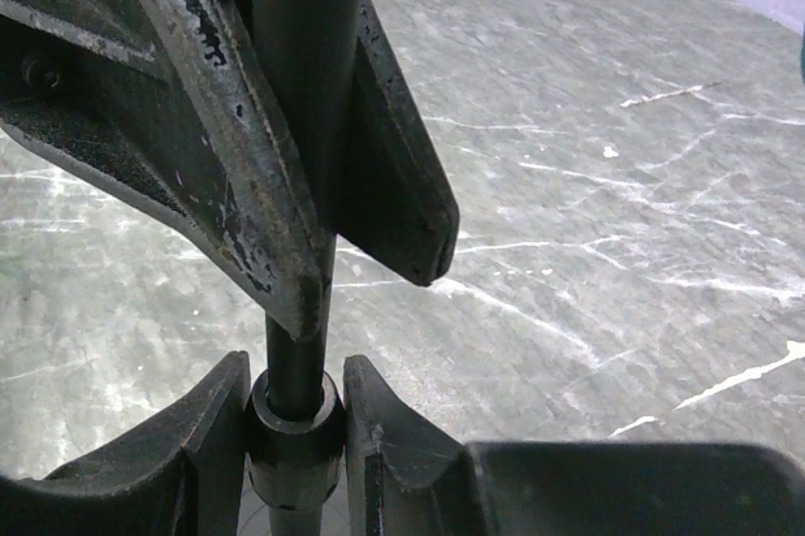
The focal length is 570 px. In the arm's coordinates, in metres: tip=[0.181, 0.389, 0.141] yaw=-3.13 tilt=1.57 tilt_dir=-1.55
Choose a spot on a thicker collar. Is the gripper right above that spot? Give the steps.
Thicker collar: at (294, 409)
Going straight down, the gripper lands at: (318, 527)
Error right in the picture ≈ 0.001 m
Error up in the picture ≈ -0.024 m (measured parallel to the ground, though from here the point appears above the landing spot)
Picture right, in the arm's axes = (cos(yaw), sin(yaw)) = (cos(-3.13), sin(-3.13)) = (-1.000, -0.012)
Picture up, in the arm's axes = (-sin(yaw), cos(yaw)) = (0.012, -1.000)
Move = error right × picture right + error up × picture up = 0.001 × (-1.000, -0.012) + (-0.024) × (0.012, -1.000) = (-0.001, 0.024) m
Target = tip + move = (0.181, 0.389) + (-0.001, 0.024) = (0.180, 0.413) m
Length of the move = √((-0.001)² + 0.024²) = 0.024 m
Lined up (within 0.02 m)? 0.024 ≥ 0.02, so no
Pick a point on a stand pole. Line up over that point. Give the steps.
Stand pole: at (294, 358)
Going straight down, the gripper lands at: (318, 527)
Error right in the picture ≈ 0.002 m
Error up in the picture ≈ -0.022 m (measured parallel to the ground, though from here the point appears above the landing spot)
Picture right, in the arm's axes = (cos(yaw), sin(yaw)) = (cos(-3.13), sin(-3.13)) = (-1.000, -0.012)
Picture up, in the arm's axes = (-sin(yaw), cos(yaw)) = (0.012, -1.000)
Move = error right × picture right + error up × picture up = 0.002 × (-1.000, -0.012) + (-0.022) × (0.012, -1.000) = (-0.002, 0.022) m
Target = tip + move = (0.181, 0.389) + (-0.002, 0.022) = (0.179, 0.411) m
Length of the move = √((-0.002)² + 0.022²) = 0.022 m
Lined up before the move (within 0.02 m)? 0.022 ≥ 0.02, so no
